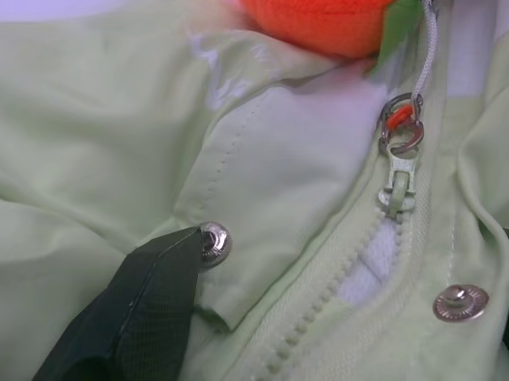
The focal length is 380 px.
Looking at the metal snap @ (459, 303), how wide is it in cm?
1.1

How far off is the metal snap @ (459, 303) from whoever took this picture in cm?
8.1

